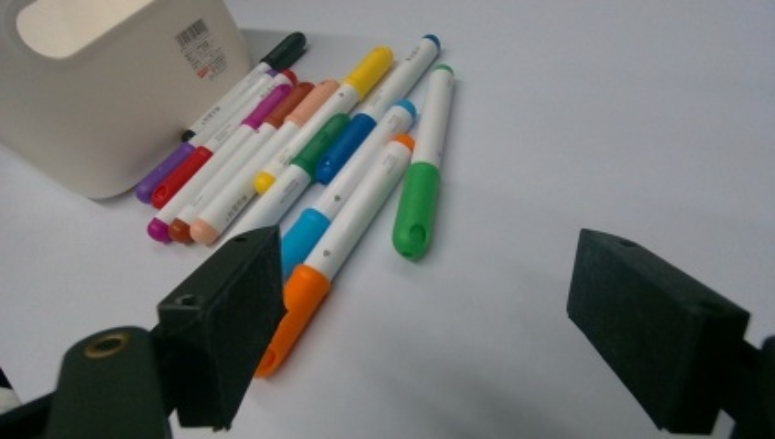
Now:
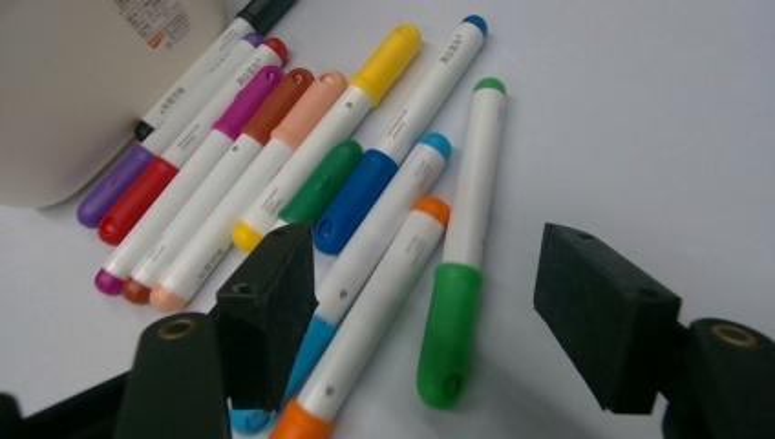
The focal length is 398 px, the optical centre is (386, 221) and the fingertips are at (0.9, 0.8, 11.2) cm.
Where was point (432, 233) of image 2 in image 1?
[401, 152]
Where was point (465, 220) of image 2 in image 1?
[425, 142]
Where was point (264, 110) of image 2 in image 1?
[279, 107]
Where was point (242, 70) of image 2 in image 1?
[263, 90]
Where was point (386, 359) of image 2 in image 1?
[372, 242]
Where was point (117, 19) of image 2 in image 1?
[178, 54]
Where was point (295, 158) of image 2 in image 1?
[301, 131]
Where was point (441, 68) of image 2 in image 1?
[406, 64]
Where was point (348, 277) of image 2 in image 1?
[341, 187]
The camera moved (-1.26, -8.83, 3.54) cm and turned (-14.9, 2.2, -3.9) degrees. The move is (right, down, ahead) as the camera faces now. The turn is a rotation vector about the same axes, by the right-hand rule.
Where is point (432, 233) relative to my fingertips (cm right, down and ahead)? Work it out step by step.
In image 1: (401, 152)
Lens distortion: small
Without the rotation = (401, 152) rotated by (14.9, -2.2, 3.9) degrees = (395, 39)
Shift in y = 39 − 233 = -194 px
Pixels from centre = 39 − 221 = -182 px
Depth = (focal length × move down − pixels from centre × move ahead) / shift = (398 × (-8.83) − (-182) × 3.54) / (-194) = (-3514.34 − (-644.28)) / (-194) = -2870.06 / (-194) = 14.8 cm
Right of the camera = (x − centre x) × depth / focal length = (432 − 386) × 14.8 / 398 = 1.7 cm
Down from the camera = (y − centre y) × depth / focal length = (233 − 221) × 14.8 / 398 = 0.4 cm
Offset = (right, down, depth) − fingertips = (1.7, 0.4, 14.8) − (0.9, 0.8, 11.2) = (0.8, -0.4, 3.6) cm
Would closing now pinch that exact spot? no
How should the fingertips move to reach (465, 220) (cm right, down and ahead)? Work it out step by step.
In image 1: (425, 142)
Lens distortion: small
Without the rotation = (425, 142) rotated by (14.9, -2.2, 3.9) degrees = (422, 29)
Shift in y = 29 − 220 = -191 px
Pixels from centre = 29 − 221 = -192 px
Depth = (focal length × move down − pixels from centre × move ahead) / shift = (398 × (-8.83) − (-192) × 3.54) / (-191) = (-3514.34 − (-679.68)) / (-191) = -2834.66 / (-191) = 14.8 cm
Right of the camera = (x − centre x) × depth / focal length = (465 − 386) × 14.8 / 398 = 2.9 cm
Down from the camera = (y − centre y) × depth / focal length = (220 − 221) × 14.8 / 398 = 0.0 cm
Offset = (right, down, depth) − fingertips = (2.9, 0.0, 14.8) − (0.9, 0.8, 11.2) = (2.0, -0.8, 3.6) cm
Would closing now pinch that exact spot? no
